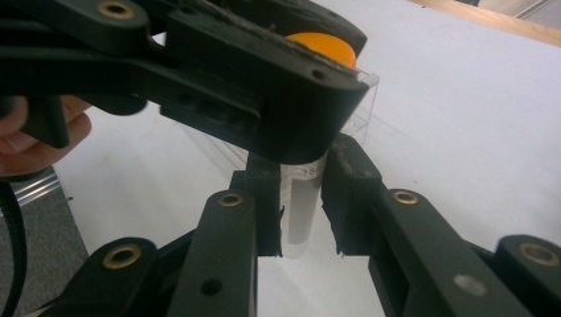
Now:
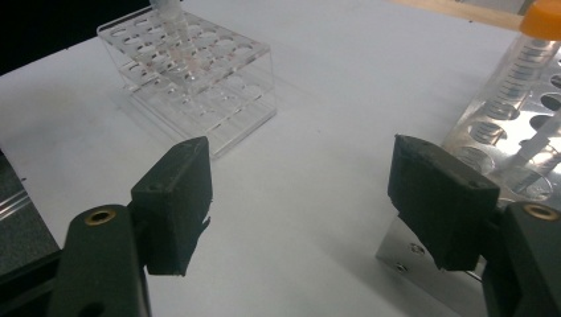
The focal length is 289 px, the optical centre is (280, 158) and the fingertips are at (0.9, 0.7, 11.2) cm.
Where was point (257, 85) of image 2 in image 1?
[351, 122]
